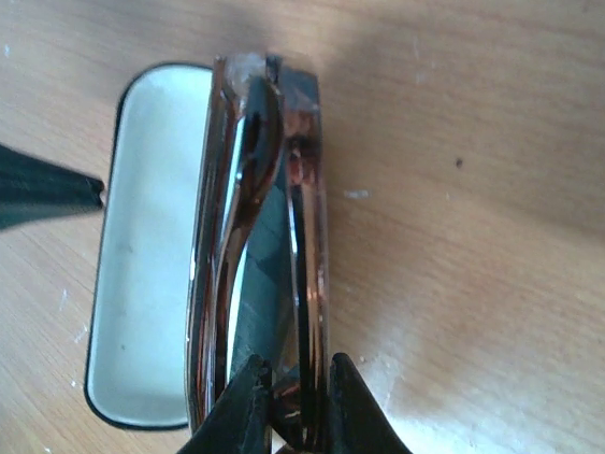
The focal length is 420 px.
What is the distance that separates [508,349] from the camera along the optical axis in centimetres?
13.2

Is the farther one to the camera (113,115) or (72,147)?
(72,147)

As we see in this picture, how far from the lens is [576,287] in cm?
12.0

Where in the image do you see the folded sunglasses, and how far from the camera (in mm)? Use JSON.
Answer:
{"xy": [268, 238], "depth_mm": 117}

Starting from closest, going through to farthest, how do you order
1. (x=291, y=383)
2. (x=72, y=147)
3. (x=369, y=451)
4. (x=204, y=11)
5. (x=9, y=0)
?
(x=369, y=451) → (x=291, y=383) → (x=204, y=11) → (x=72, y=147) → (x=9, y=0)

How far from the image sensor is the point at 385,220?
15.0cm

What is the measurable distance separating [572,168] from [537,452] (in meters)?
0.086

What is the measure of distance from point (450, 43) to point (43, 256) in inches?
11.67

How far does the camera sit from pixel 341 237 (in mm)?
161

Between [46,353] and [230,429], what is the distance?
31.3 centimetres

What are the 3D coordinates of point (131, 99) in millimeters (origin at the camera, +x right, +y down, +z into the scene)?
(-62, -46, 149)

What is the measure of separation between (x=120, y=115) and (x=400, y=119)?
99 mm

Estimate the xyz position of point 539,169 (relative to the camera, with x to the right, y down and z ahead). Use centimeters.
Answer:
(6.8, -1.7, 12.3)

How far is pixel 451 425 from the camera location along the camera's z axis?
0.144 meters

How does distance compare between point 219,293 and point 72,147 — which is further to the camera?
point 72,147

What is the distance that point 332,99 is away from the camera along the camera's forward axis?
15.7 cm

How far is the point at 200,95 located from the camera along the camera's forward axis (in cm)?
15.8

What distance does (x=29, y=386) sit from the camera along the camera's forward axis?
330 millimetres
